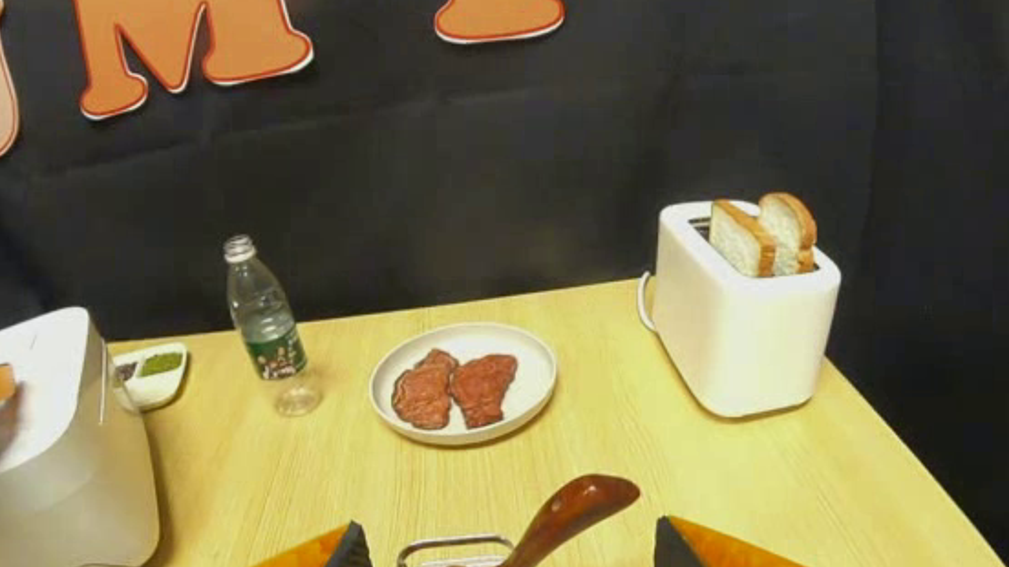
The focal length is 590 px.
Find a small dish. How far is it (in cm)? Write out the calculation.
Location: (474, 337)
Edges: (373, 406), (556, 361)
Apparent span = √((556 - 373)² + (406 - 361)²) = 188 px
Real span ≈ 21.3 cm
Depth = focal length · real span / apparent span = 590 · 21.3 / 188 = 66.8 cm
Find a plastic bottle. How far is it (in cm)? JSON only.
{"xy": [254, 295], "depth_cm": 57.7}
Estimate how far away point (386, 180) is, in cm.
77.1
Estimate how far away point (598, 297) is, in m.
0.815
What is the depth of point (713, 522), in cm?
41.6
